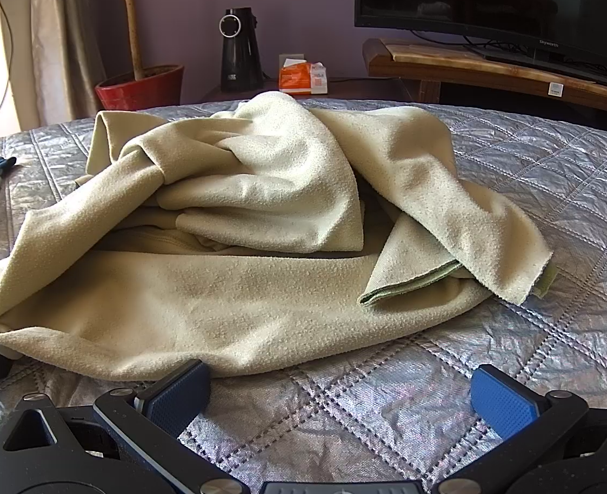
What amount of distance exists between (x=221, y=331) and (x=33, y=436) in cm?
10.1

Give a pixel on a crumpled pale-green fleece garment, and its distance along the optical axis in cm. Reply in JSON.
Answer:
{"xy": [213, 260], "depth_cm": 18.9}

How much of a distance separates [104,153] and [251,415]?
218 millimetres

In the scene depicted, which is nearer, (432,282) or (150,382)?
(150,382)

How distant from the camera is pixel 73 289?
181 mm

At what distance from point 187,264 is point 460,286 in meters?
0.130

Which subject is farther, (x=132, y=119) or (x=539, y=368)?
(x=132, y=119)

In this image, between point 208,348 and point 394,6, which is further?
point 394,6

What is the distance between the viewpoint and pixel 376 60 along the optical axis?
0.850 m

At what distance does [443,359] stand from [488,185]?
0.595 feet

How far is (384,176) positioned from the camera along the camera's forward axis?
7.63 inches

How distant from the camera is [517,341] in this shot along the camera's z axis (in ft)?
0.519

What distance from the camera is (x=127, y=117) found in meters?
0.258

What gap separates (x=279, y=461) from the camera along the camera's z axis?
0.122m

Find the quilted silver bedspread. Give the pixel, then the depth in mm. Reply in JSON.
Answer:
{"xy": [588, 249], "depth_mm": 214}

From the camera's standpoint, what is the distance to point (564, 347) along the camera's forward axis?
15.2 cm

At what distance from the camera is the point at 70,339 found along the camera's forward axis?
0.489 ft

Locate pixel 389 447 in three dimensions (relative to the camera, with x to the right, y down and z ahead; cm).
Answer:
(2.9, 6.9, 12.4)

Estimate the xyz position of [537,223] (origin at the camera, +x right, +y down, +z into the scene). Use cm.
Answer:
(15.7, -1.8, 24.0)
